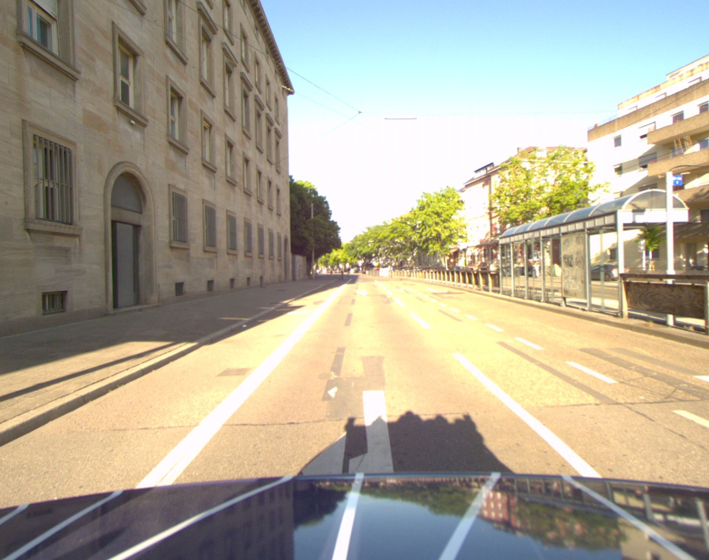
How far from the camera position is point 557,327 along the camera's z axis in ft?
32.6

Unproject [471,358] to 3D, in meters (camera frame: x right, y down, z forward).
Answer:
(2.05, 1.38, 7.09)

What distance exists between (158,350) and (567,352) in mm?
7811

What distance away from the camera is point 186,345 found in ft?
28.4

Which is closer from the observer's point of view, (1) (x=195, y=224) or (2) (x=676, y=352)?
(2) (x=676, y=352)

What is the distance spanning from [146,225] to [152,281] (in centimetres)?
201

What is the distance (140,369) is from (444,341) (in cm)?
589

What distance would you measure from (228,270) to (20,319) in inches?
528

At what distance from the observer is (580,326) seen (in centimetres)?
989

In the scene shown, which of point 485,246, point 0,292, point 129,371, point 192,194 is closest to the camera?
point 129,371

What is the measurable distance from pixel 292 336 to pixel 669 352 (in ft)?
25.2

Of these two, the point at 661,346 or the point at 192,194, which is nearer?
the point at 661,346

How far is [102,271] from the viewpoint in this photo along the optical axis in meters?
11.6

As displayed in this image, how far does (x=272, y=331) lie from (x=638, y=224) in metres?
9.42

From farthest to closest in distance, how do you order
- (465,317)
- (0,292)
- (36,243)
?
1. (465,317)
2. (36,243)
3. (0,292)

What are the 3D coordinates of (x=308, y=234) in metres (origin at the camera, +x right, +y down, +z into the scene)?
(-5.96, -5.85, 51.18)

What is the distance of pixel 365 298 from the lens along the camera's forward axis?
20390 millimetres

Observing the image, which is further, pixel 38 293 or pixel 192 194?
pixel 192 194

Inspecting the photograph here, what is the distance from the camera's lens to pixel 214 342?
30.7 ft

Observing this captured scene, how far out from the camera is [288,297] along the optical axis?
71.4 ft

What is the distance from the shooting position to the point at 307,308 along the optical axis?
16899mm

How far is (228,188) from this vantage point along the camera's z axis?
22.5 m

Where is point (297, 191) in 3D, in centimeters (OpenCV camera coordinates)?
(-788, -1206, 5460)
